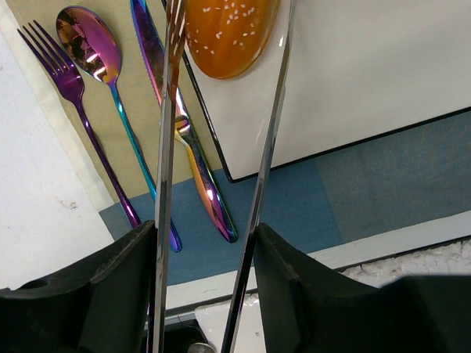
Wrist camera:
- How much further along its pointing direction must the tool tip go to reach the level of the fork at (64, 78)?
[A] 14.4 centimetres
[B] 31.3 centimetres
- A
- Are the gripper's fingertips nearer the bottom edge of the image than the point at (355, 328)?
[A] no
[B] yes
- A
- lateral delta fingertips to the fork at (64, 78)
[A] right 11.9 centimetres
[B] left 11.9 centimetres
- B
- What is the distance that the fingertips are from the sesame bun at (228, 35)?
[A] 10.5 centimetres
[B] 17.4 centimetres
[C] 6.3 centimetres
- A
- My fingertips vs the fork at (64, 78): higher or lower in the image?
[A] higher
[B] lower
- B
